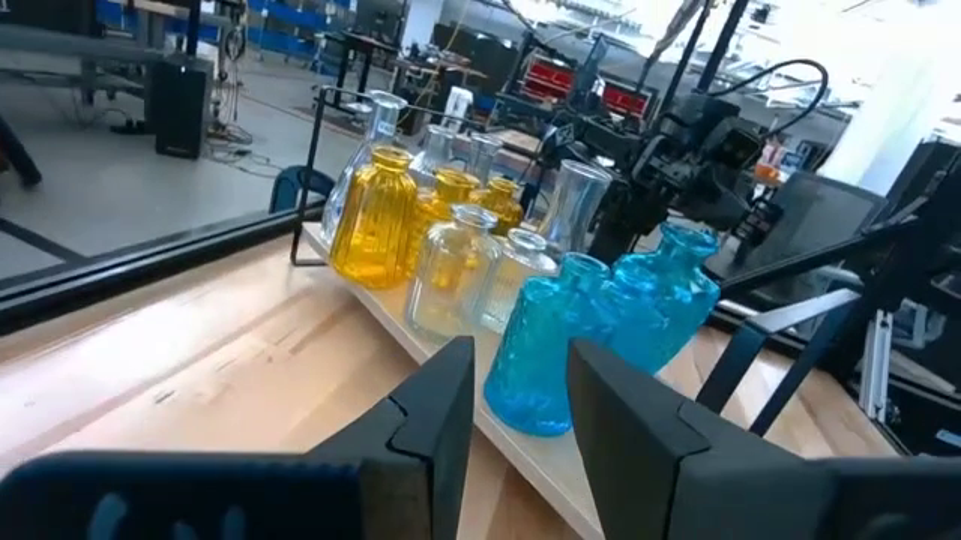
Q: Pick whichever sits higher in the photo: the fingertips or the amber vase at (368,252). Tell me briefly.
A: The amber vase at (368,252) is higher in the photo.
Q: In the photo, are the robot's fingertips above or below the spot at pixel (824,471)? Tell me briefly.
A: In the photo, the robot's fingertips are above the spot at pixel (824,471).
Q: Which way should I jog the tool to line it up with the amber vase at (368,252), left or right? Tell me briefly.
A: From what I can see, left.
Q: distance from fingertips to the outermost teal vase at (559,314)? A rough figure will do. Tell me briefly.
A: 7 inches away.
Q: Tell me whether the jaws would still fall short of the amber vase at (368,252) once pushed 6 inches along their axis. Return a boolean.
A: true
